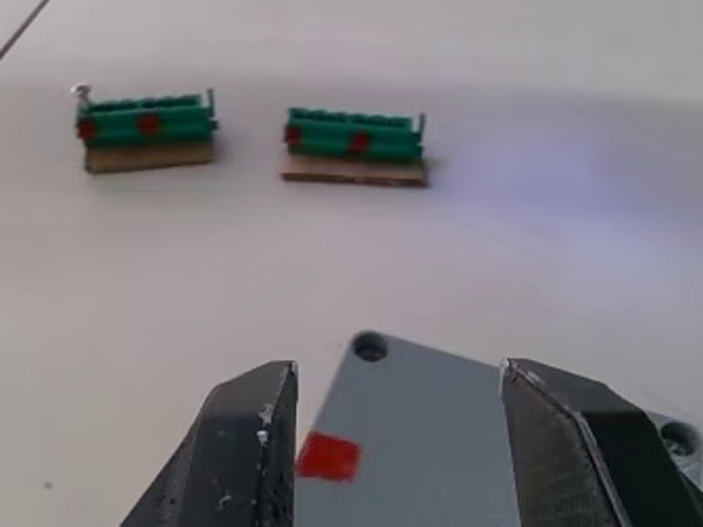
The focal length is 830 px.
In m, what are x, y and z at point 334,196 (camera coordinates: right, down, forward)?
(-0.006, -0.022, 0.282)

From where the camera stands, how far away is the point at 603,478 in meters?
0.070

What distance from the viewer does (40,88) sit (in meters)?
0.320

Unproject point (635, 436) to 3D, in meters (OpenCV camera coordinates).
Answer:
(0.026, 0.016, 0.074)

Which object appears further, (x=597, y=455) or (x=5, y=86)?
(x=5, y=86)

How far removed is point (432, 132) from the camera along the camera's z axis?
308 millimetres

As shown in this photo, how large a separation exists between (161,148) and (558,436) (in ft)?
0.765

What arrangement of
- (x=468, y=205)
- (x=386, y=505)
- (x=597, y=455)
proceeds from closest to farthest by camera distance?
(x=597, y=455)
(x=386, y=505)
(x=468, y=205)

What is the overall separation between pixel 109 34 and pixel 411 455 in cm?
26.3

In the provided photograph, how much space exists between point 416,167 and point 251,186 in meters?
0.057

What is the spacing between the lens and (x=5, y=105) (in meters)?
0.311

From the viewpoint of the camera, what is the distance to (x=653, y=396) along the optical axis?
0.750 feet

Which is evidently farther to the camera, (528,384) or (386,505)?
(386,505)

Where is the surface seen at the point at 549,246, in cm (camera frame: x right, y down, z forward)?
(6.4, -0.5, 26.9)

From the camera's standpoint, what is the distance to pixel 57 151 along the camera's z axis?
0.964ft

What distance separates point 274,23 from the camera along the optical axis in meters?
0.357

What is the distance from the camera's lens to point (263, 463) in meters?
0.071

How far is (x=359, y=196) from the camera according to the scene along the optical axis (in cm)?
28.3

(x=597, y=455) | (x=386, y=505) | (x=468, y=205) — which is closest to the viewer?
(x=597, y=455)

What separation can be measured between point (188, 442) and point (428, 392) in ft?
0.299

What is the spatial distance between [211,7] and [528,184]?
16.7cm

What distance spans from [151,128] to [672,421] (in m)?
0.195

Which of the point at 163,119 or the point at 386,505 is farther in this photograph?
the point at 163,119
